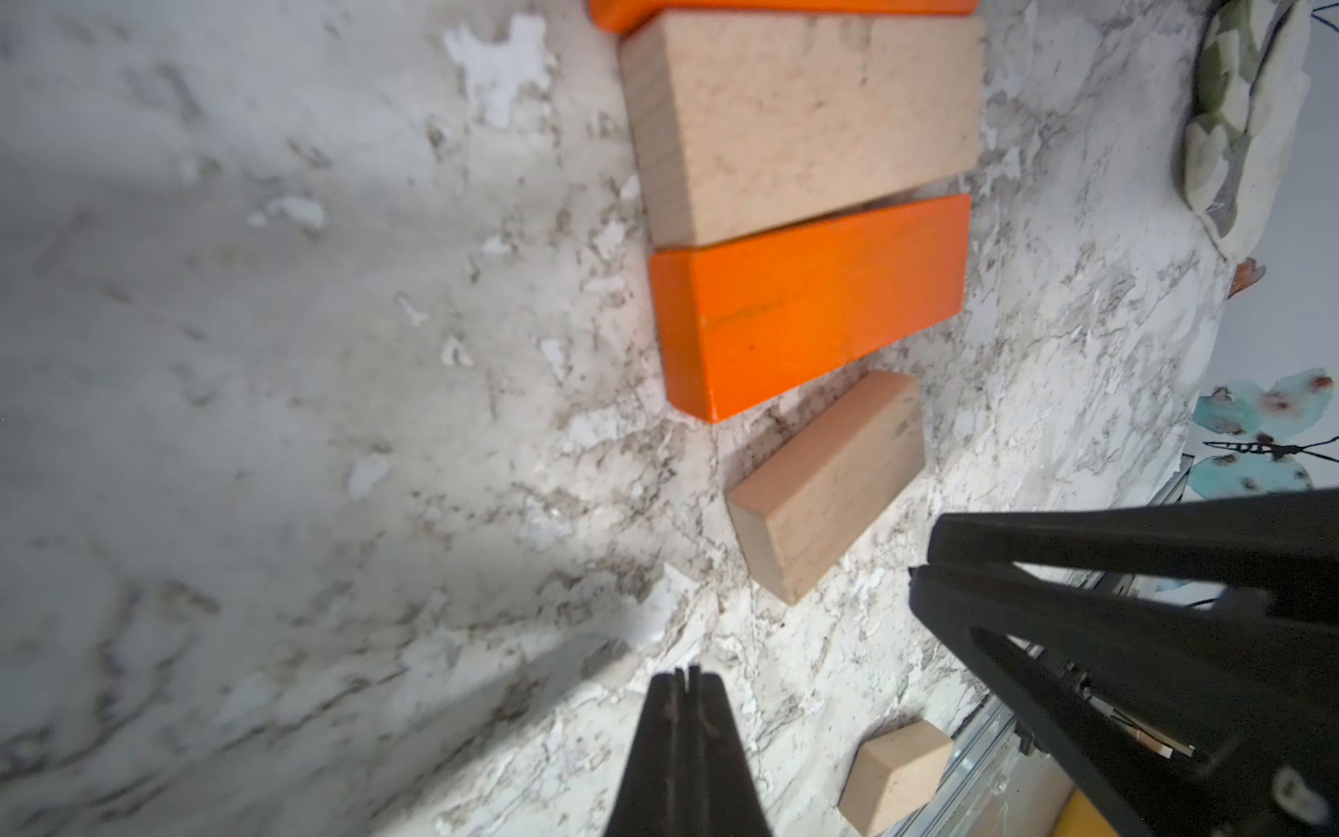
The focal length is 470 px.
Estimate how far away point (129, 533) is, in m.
0.056
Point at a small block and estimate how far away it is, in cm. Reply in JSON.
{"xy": [816, 495], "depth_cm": 10.9}
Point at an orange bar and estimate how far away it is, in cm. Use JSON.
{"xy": [783, 303], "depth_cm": 8.9}
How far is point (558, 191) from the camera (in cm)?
7.4
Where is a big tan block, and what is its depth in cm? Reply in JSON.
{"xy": [792, 114], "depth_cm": 8.0}
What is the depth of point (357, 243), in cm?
6.2
